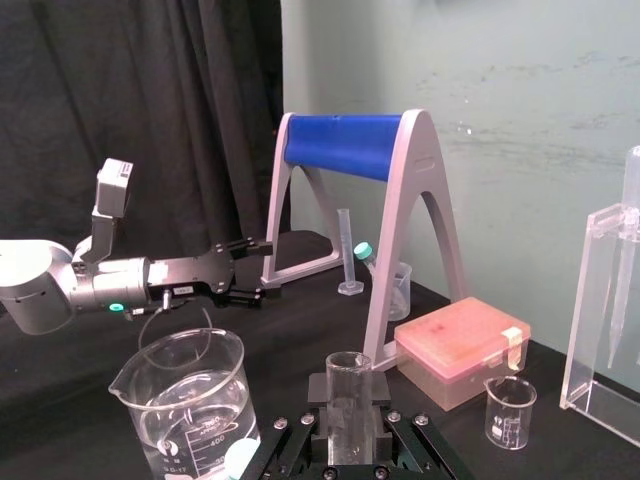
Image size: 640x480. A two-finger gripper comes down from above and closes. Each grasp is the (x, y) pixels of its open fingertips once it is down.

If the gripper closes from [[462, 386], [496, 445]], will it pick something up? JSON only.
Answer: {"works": false, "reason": "blocked"}

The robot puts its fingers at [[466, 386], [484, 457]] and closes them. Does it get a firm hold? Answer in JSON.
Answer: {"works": false, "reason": "slips"}

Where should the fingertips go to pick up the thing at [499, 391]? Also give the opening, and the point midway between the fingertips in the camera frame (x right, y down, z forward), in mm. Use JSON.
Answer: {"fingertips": [[470, 408], [547, 426]], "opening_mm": 61, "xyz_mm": [160, 150, 342]}

